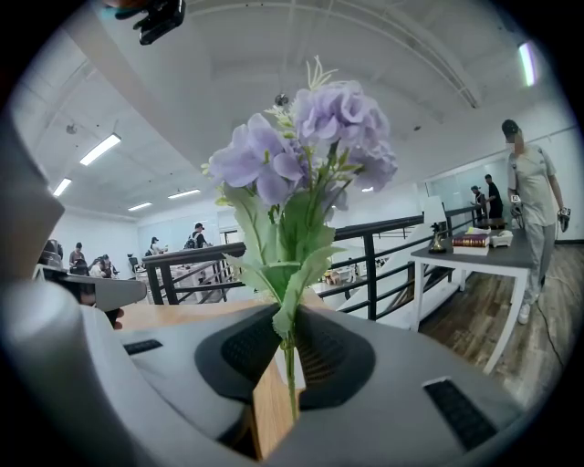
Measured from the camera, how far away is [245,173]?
9.7 centimetres

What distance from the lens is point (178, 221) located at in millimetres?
4418

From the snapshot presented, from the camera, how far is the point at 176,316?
0.433 meters

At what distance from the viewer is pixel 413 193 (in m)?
4.076

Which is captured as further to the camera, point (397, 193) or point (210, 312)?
point (397, 193)

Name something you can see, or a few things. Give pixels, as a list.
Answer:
- blooms (310, 137)

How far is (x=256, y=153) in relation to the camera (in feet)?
0.312

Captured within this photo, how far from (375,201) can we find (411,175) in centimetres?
177.1

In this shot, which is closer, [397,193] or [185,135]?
[185,135]

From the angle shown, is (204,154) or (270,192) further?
(204,154)

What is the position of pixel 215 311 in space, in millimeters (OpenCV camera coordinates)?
(-318, 333, 492)

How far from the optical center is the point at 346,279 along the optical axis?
6036mm

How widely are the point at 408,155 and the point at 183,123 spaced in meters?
6.051

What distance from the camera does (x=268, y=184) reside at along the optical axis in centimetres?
9.7

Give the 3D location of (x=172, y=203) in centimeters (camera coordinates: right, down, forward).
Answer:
(-447.3, -108.7, 415.8)

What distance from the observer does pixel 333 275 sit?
6299 millimetres

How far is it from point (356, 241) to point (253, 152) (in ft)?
21.843

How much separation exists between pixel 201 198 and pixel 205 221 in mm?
862
